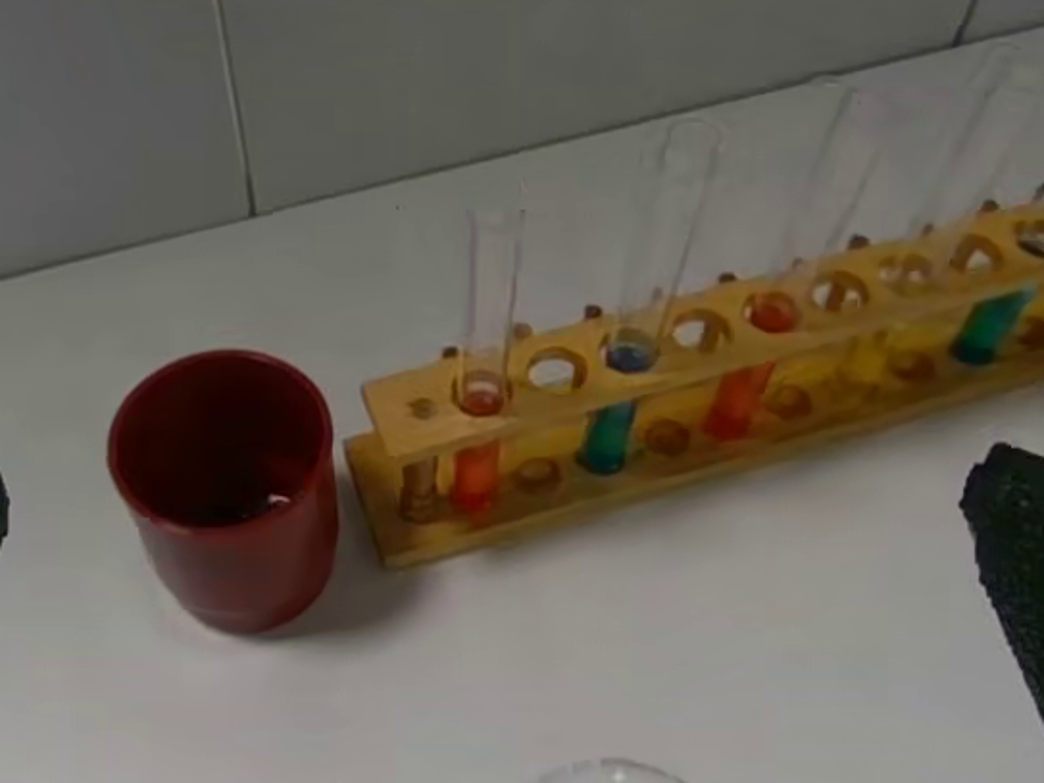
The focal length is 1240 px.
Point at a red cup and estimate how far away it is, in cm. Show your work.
Location: (220, 462)
Endpoints: (213, 353), (232, 631)
Size in the image = sqrt((232 - 213)^2 + (631 - 353)^2) = 279 px
Physical size ≈ 11.0 cm
Depth = focal length * physical size / size in the image = 1240 * 11.0 / 279 = 48.9 cm
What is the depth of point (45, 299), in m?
0.62
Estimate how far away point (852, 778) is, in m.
0.47
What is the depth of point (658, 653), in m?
0.50
